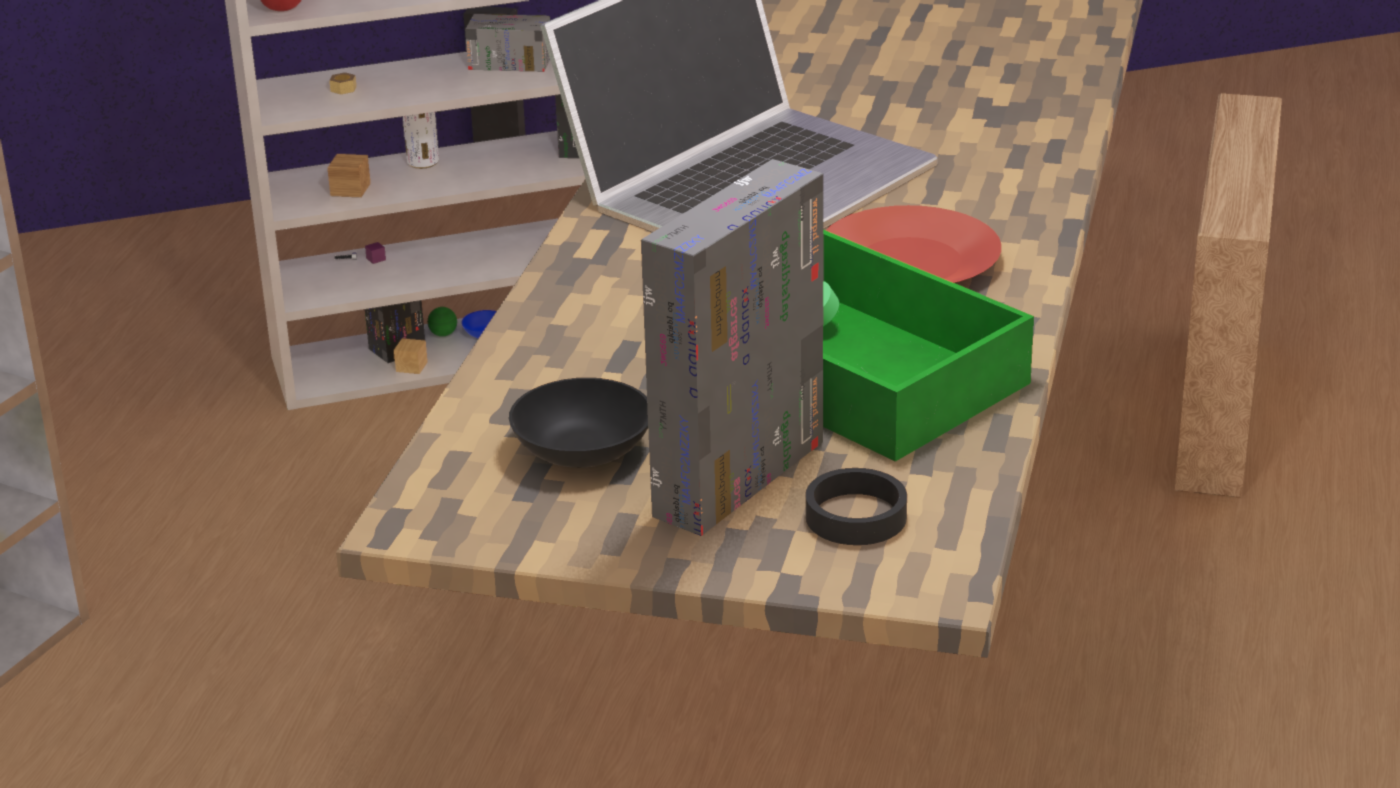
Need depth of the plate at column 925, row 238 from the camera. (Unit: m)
about 2.61 meters
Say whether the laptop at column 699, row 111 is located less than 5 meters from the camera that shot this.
yes
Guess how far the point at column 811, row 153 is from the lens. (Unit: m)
about 2.79 meters
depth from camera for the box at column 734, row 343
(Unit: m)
about 2.07 meters
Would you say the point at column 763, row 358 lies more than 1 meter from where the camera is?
yes
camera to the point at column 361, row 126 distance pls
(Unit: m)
about 4.70 meters
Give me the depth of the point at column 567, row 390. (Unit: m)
about 2.29 meters
